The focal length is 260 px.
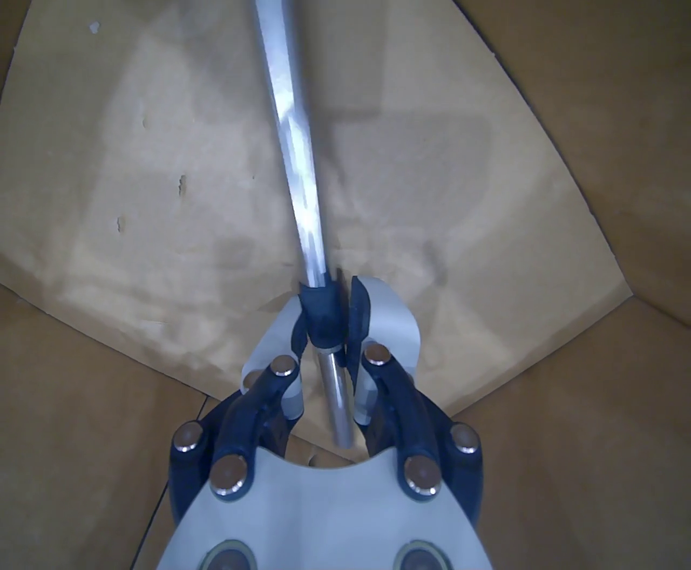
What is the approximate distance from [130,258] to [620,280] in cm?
25.3

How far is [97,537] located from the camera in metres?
0.093

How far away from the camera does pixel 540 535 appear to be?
4.43 inches

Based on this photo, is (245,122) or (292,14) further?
(245,122)

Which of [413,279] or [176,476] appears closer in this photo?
[176,476]

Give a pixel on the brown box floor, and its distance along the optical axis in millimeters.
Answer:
(161, 161), 102 millimeters

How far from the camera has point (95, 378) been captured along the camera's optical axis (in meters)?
0.131

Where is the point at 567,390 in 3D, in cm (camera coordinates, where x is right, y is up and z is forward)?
(12.8, -5.7, 14.0)

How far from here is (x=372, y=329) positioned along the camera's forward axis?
0.097m

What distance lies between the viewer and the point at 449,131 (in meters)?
0.099

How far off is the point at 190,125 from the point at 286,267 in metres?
0.069

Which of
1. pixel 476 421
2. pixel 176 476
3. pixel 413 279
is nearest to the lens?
pixel 176 476

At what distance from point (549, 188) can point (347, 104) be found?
0.095 metres

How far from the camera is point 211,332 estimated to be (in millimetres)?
143

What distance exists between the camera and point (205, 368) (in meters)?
0.154

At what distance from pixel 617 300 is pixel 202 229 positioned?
22.3cm

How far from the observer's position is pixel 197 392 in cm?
16.2

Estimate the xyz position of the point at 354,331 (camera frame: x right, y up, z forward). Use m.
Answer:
(0.006, -0.019, 0.108)

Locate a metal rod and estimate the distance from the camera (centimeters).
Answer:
(293, 141), 9.0 centimeters
